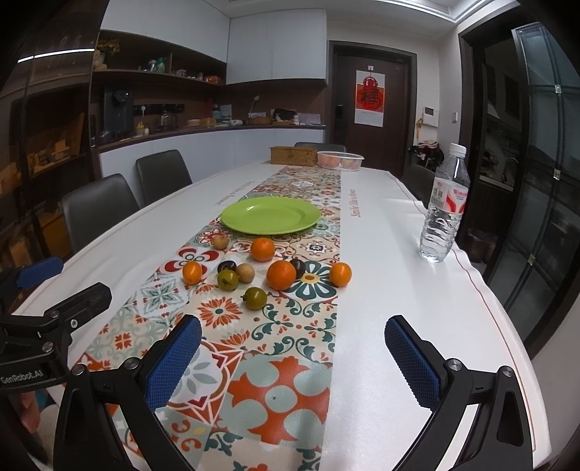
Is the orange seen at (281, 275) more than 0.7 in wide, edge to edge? Yep
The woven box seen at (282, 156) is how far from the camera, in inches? 46.0 in.
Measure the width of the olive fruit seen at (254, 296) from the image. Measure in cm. I'd estimate 2.8 cm.
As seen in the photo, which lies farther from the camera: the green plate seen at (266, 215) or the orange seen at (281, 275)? The green plate is further.
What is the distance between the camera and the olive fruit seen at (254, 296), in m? Maybe 0.257 m.
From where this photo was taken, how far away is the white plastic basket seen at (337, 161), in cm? 107.3 cm from the camera.
